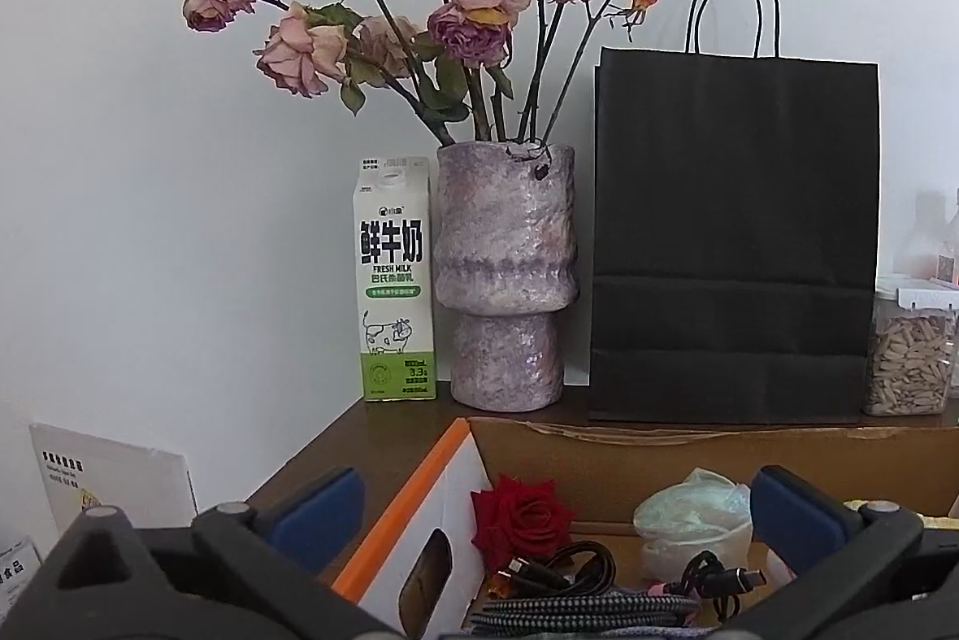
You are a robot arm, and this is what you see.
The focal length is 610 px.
If the black paper bag located at 736,171 were picked up and set down at the cardboard box located at 416,572, which way would it have moved across the image: left or right?
=> left
If the gripper fingers can only open to 9 centimeters, is the milk carton located at 393,249 too wide to fit between them? Answer yes or no.
=> no
Would getting the milk carton located at 393,249 to the cardboard box located at 416,572 involve moving it closer to the camera or farther from the camera?
=> closer
Tell me whether the milk carton located at 393,249 needs to go down or up in the image to reach the cardboard box located at 416,572.
=> down
Assuming the black paper bag located at 736,171 stays put, should the cardboard box located at 416,572 be carried down or up in the picture to reach it?
=> up
The cardboard box located at 416,572 is where the black paper bag located at 736,171 needs to go. Does it have to move closer to the camera or farther from the camera?
=> closer
For the milk carton located at 393,249 to end up at the black paper bag located at 736,171, does it shift right or left?
=> right
